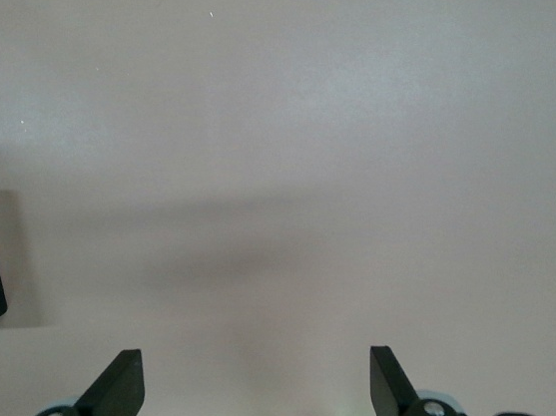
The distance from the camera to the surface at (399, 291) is 635 mm.
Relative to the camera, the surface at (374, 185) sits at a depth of 605 mm.
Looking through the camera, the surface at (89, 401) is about 115 mm away.
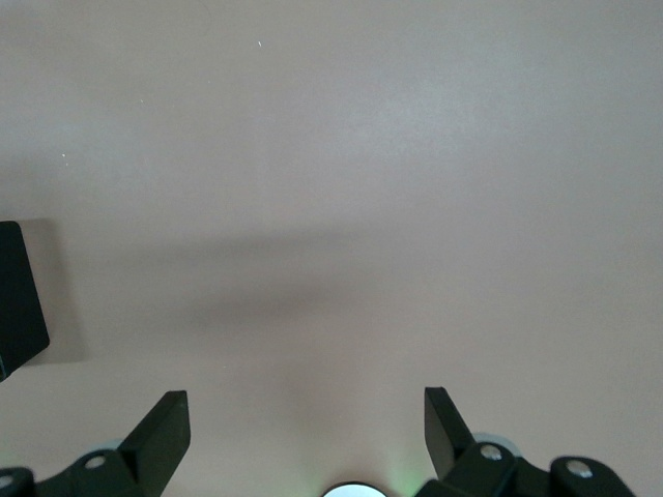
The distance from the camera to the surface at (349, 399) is 679 mm.
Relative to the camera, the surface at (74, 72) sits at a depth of 600 mm.
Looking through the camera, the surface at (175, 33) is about 578 mm away.
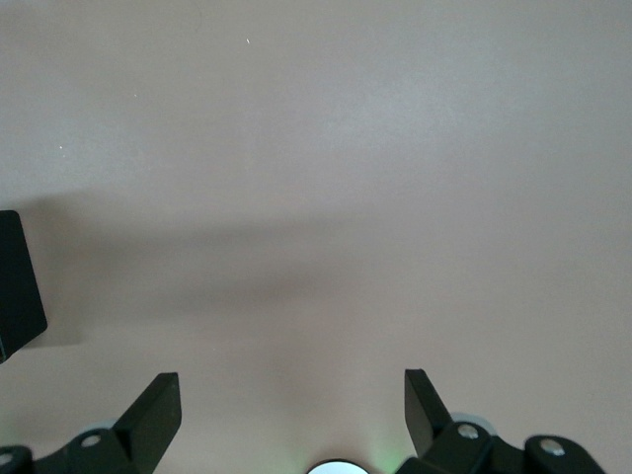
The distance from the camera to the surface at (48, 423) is 743 mm.
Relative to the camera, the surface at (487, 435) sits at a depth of 103 mm.
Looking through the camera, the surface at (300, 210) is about 620 mm away.
